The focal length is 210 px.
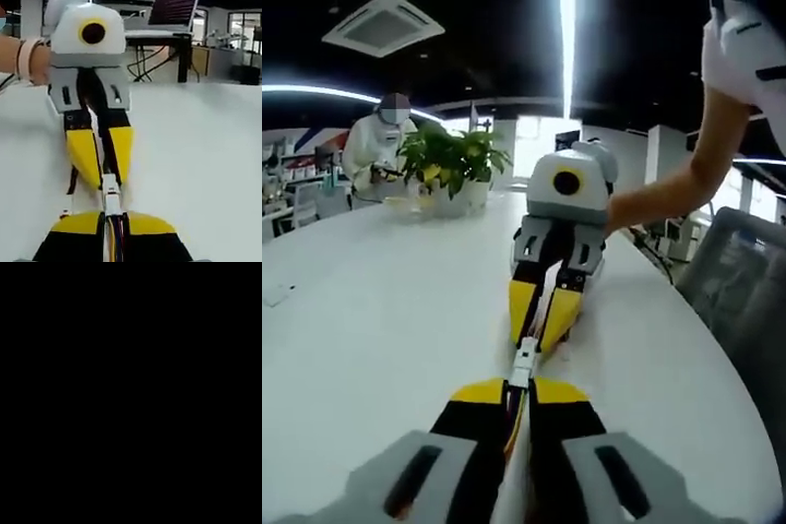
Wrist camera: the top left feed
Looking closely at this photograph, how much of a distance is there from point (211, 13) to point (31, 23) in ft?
16.91

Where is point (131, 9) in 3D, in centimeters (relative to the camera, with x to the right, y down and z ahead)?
(8.7, -351.7, 537.0)

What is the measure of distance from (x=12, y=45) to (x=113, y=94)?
19.7 cm

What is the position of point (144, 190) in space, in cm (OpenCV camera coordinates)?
(1.3, 5.7, 19.3)

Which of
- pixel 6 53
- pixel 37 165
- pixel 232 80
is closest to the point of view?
pixel 37 165

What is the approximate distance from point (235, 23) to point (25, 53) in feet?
21.82

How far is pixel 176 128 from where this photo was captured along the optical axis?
324 millimetres

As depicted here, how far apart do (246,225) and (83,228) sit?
0.461ft

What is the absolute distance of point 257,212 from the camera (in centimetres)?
16.1

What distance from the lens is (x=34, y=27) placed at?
489.0cm

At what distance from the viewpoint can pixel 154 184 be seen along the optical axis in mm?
202

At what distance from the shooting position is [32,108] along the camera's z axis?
1.226 ft

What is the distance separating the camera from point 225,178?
211 millimetres

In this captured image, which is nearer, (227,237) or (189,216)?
(227,237)

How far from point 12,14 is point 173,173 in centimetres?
655.5

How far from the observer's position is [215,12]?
16.505ft

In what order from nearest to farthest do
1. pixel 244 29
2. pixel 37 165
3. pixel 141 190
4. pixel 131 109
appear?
pixel 141 190 → pixel 37 165 → pixel 131 109 → pixel 244 29

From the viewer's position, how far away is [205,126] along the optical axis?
0.34m

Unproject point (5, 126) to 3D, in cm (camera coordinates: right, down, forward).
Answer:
(-20.2, -0.5, 29.7)

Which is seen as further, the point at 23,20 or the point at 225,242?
the point at 23,20

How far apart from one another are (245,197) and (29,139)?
27.6cm

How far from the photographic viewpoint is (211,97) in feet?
1.64

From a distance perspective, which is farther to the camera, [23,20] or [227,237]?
[23,20]
